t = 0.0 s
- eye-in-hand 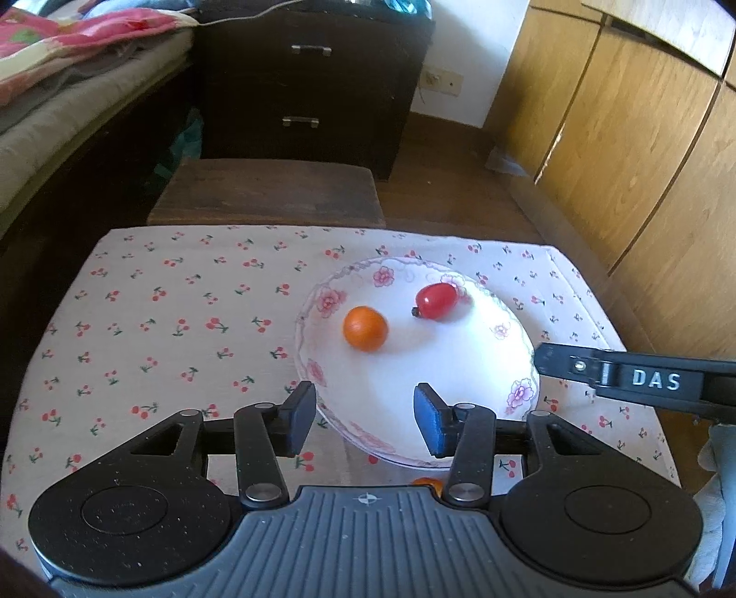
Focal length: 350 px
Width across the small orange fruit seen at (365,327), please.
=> 3.5 centimeters.
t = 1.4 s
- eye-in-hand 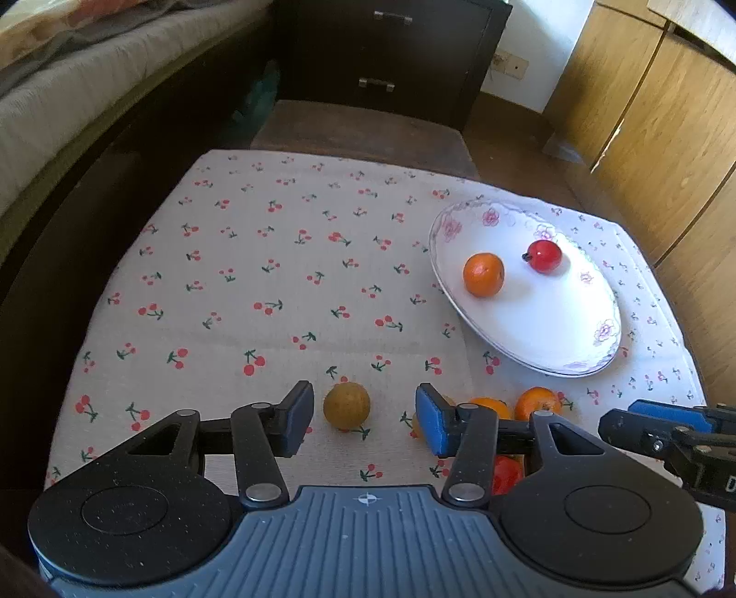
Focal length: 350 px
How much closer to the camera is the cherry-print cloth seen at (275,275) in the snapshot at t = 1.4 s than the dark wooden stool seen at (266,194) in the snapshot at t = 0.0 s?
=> 14.6 centimeters.
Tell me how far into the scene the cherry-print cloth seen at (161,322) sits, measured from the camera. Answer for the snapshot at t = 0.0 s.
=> 24.5 centimeters.
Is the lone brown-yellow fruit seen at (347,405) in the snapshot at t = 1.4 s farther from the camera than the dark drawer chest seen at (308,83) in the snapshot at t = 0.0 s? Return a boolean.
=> False
